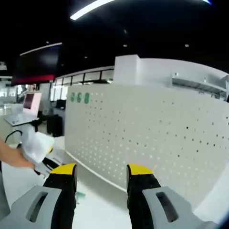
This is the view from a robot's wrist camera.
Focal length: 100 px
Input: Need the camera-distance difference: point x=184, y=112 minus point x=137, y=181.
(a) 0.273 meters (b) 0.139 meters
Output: b
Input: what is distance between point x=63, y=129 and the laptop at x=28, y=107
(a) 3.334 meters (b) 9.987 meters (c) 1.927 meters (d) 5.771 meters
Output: c
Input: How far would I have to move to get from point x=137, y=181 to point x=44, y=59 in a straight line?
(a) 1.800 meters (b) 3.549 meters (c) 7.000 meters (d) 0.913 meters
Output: d
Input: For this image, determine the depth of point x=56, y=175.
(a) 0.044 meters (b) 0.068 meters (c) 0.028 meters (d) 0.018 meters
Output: b
